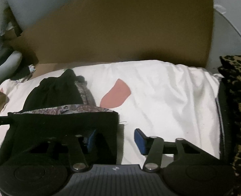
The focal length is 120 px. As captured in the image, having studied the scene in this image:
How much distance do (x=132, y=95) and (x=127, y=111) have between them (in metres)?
0.035

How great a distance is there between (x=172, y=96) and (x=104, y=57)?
0.235 m

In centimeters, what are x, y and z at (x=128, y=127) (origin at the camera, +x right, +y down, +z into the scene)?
(1.4, 4.9, 20.0)

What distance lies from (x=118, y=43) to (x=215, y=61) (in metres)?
0.243

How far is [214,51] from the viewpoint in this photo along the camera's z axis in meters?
0.197

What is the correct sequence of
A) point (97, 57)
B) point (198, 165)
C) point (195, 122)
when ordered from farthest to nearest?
point (97, 57)
point (195, 122)
point (198, 165)

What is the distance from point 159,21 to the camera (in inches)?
7.72

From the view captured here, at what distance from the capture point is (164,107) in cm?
19.7

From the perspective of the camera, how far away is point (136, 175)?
0.164ft

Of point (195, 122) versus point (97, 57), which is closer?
point (195, 122)

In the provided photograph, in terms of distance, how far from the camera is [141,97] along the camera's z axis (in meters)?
0.226

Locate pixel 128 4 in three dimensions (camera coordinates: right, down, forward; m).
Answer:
(0.018, -0.179, 0.183)

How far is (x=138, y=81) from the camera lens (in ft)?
0.818

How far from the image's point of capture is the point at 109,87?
267 mm

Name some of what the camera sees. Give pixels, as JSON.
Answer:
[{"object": "leopard-print fabric", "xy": [236, 105]}, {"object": "grey neck pillow", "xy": [2, 65]}]

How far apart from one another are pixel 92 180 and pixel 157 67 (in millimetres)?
243

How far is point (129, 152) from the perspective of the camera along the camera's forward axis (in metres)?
0.174

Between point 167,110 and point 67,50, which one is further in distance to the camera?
point 67,50
